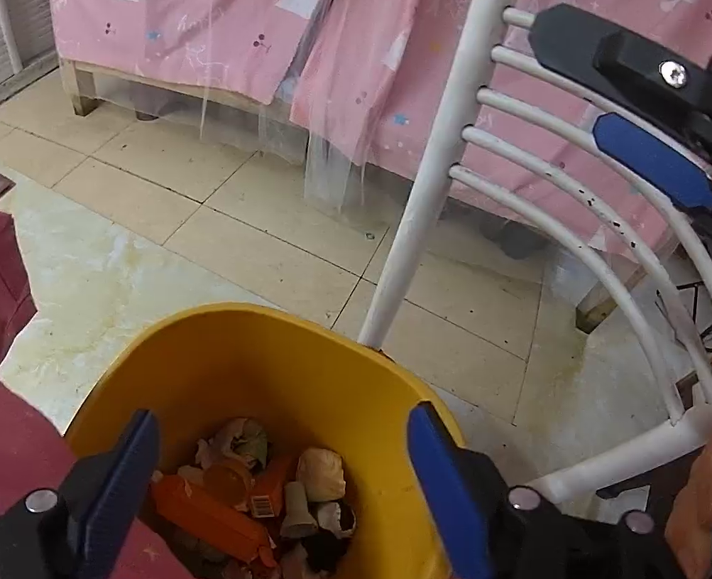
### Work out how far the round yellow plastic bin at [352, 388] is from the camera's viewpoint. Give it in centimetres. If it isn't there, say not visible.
approx. 30.1 cm

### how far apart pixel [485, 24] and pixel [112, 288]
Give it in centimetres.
approx. 100.4 cm

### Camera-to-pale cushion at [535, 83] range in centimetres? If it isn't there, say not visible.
not visible

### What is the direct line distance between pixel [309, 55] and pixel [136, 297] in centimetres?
approx. 74.4 cm

